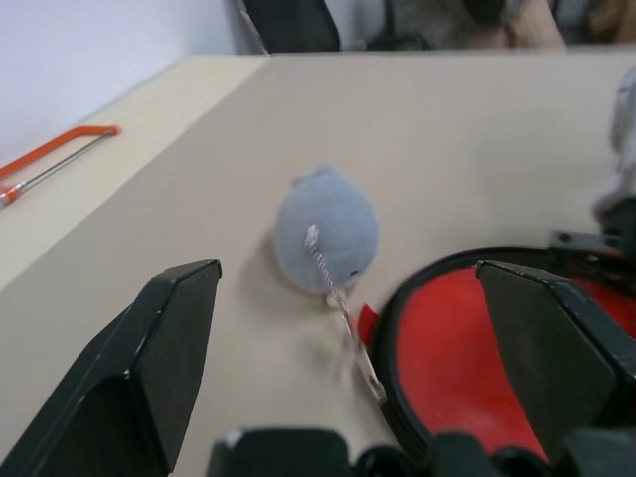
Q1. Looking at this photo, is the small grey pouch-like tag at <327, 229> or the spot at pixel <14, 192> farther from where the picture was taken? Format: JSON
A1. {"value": "spot at pixel <14, 192>"}

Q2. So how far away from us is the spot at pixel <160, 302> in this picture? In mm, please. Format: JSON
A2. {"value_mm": 70}

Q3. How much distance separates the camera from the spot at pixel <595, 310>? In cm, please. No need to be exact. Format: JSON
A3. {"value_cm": 7}

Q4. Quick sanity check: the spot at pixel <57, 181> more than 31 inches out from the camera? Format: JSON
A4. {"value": false}

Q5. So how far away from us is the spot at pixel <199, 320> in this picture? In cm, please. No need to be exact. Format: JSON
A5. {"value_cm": 9}

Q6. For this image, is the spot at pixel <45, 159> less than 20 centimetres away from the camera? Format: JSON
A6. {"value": false}

